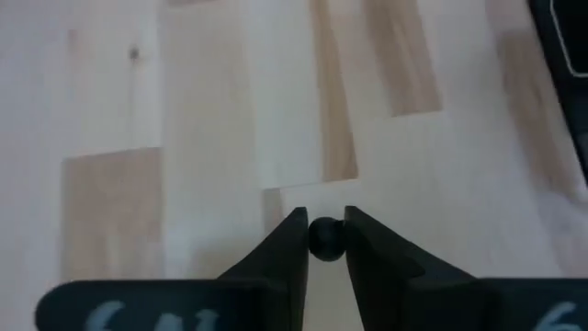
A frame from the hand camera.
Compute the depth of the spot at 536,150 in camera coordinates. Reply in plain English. The spot at 536,150 has a depth from the camera of 13.1 cm.
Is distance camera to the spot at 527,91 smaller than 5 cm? no
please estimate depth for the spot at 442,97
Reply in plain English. The estimated depth of the spot at 442,97 from the camera is 13.7 cm.
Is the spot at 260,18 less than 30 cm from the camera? yes
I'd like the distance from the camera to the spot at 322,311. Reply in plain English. The camera's distance to the spot at 322,311 comes out to 12.0 cm.
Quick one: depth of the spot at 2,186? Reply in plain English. The spot at 2,186 has a depth from the camera of 13.4 cm.
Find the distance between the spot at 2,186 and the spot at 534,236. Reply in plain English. Going straight from the spot at 2,186 to the spot at 534,236 covers 23.5 cm.
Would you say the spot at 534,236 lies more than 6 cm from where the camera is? yes
